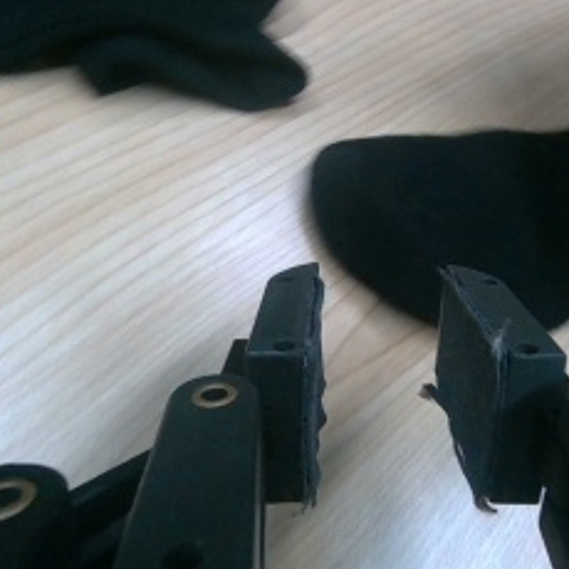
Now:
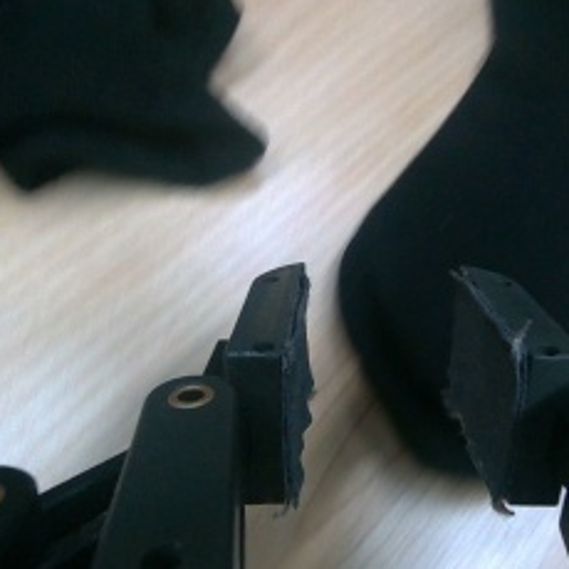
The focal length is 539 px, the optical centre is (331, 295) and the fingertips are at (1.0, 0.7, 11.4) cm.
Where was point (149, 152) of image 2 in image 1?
[208, 71]
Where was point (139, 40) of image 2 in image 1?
out of view
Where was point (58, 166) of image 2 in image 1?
[128, 78]
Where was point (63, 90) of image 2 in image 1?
[144, 6]
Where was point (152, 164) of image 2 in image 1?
[209, 84]
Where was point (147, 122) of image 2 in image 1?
[211, 43]
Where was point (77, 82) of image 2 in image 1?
[156, 2]
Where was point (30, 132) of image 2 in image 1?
[107, 36]
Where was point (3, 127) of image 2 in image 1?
[90, 30]
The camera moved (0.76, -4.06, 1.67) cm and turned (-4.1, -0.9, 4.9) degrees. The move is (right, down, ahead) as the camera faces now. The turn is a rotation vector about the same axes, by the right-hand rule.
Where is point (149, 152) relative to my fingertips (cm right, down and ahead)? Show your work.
Same point in image 1: (208, 71)
Lens distortion: small
With the camera's turn undone = (208, 71) rotated by (4.1, 0.9, -4.9) degrees = (192, 37)
Parallax in y = 37 − 152 = -115 px
Pixels from centre = 37 − 295 = -258 px
Depth = (focal length × move down − pixels from centre × move ahead) / parallax = (539 × (-4.06) − (-258) × 1.67) / (-115) = (-2188.34 − (-430.86)) / (-115) = -1757.48 / (-115) = 15.3 cm
Right of the camera = (x − centre x) × depth / focal length = (149 − 331) × 15.3 / 539 = -5.2 cm
Down from the camera = (y − centre y) × depth / focal length = (152 − 295) × 15.3 / 539 = -4.1 cm
From the fingertips = (right, down, depth) − fingertips = (-5.2, -4.1, 15.3) − (1.0, 0.7, 11.4) = (-6.2, -4.8, 3.9) cm
Between the fingers? no
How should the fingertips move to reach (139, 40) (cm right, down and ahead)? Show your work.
Same point in image 1: out of view, so can't triangulate
Depth ≈ 15.7 cm
Right of the camera = (x − centre x) × depth / focal length = (139 − 331) × 15.7 / 539 = -5.6 cm
Down from the camera = (y − centre y) × depth / focal length = (40 − 295) × 15.7 / 539 = -7.4 cm
From the fingertips = (right, down, depth) − fingertips = (-5.6, -7.4, 15.7) − (1.0, 0.7, 11.4) = (-6.6, -8.1, 4.3) cm
Between the fingers? no
